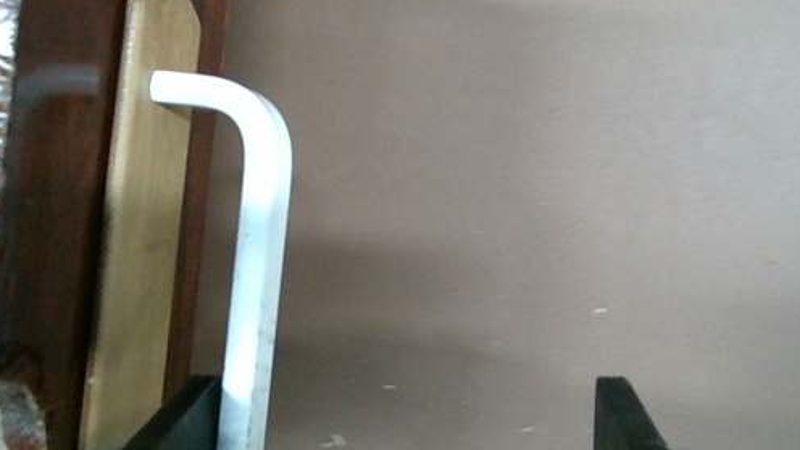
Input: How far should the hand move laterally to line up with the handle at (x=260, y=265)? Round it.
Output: Close to 3 cm left.
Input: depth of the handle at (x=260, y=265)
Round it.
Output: About 14 cm from the camera.
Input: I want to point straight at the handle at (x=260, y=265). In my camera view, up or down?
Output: That's a move up.
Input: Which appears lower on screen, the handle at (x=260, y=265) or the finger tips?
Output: In the camera image, the finger tips appear lower than the handle at (x=260, y=265).
